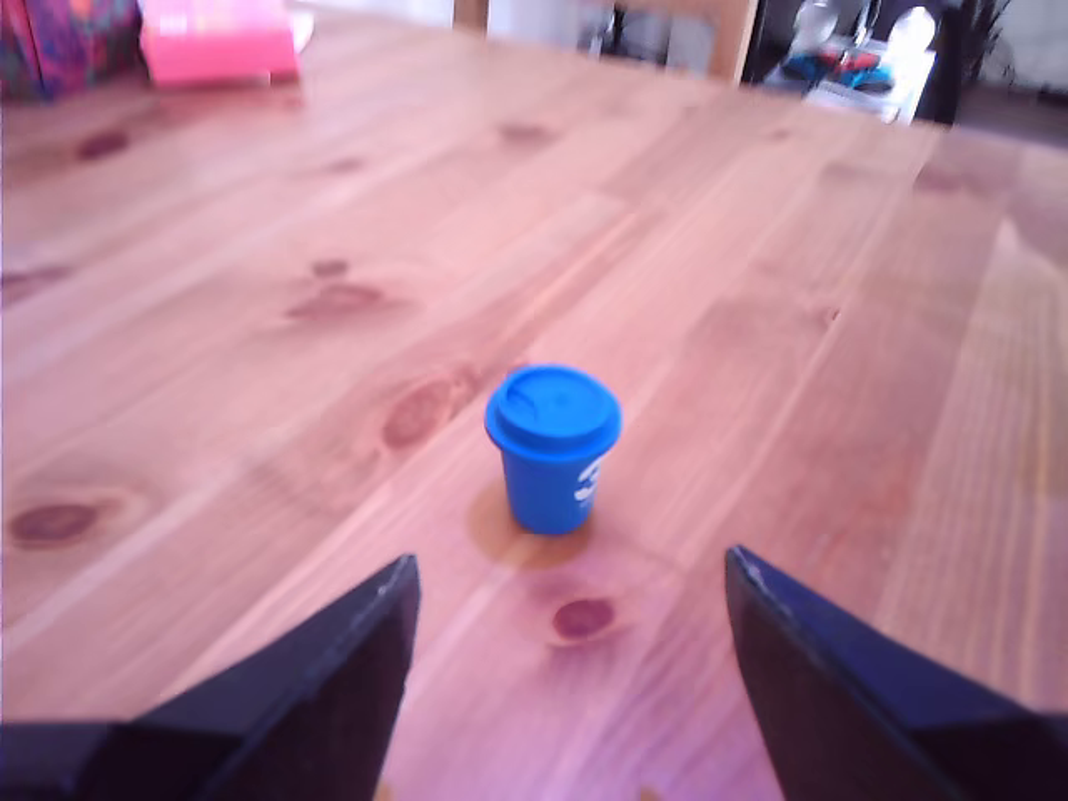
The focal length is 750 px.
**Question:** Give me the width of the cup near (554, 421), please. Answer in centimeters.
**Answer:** 3.1 cm, roughly.

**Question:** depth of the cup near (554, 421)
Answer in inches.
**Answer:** Its depth is about 7.5 in.

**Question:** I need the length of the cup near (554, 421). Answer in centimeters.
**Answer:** I make the cup near (554, 421) about 4.6 cm.

